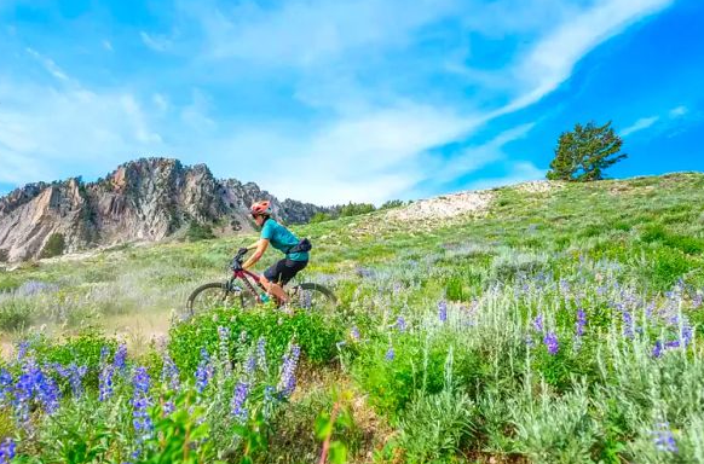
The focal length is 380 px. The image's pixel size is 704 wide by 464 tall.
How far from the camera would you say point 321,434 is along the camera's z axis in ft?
3.12

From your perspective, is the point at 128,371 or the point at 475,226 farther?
the point at 475,226

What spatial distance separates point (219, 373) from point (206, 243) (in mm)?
32150

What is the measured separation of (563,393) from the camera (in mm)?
3319

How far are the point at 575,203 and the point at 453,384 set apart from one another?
30.2 m

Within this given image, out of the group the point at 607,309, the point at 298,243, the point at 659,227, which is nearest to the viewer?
the point at 607,309

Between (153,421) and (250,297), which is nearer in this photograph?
(153,421)

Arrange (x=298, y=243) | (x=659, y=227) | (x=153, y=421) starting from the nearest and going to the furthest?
(x=153, y=421) → (x=298, y=243) → (x=659, y=227)

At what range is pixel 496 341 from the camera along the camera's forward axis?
384 cm

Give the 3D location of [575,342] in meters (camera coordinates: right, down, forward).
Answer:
(2.01, 1.01, 3.55)

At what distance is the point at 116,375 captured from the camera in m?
3.78

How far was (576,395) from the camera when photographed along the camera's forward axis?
280 cm

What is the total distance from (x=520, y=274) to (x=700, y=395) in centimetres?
608

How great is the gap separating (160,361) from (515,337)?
4.16m

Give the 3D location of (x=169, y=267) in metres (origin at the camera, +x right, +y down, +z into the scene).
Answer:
(-7.55, 1.49, 15.12)

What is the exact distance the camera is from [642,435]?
2247mm

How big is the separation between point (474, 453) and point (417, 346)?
1.03m

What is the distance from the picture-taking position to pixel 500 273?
9009 millimetres

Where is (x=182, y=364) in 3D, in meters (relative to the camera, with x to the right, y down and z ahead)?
(-2.02, 1.58, 4.33)

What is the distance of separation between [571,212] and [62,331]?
2568cm

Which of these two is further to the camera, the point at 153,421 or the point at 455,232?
the point at 455,232

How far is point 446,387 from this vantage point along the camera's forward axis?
306cm

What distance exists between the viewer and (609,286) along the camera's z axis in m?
5.88
